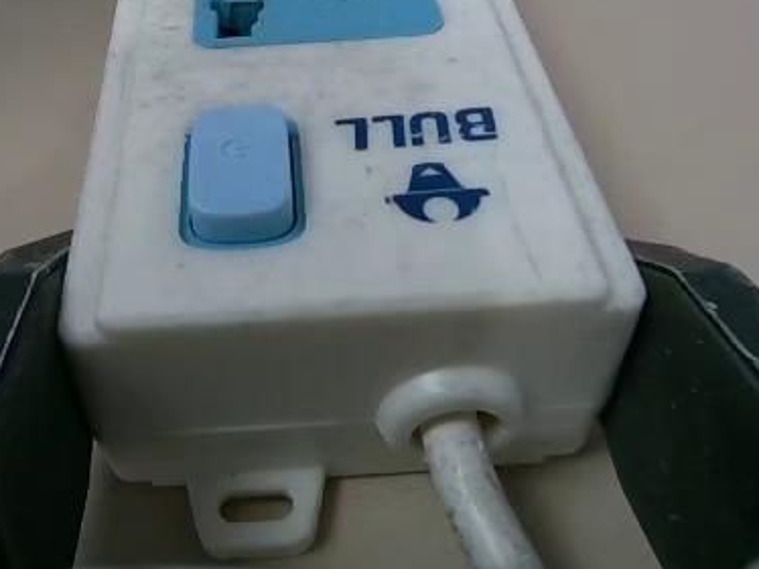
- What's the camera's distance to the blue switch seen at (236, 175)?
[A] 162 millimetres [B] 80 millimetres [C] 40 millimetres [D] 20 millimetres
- B
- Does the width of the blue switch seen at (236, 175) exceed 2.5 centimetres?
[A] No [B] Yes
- A
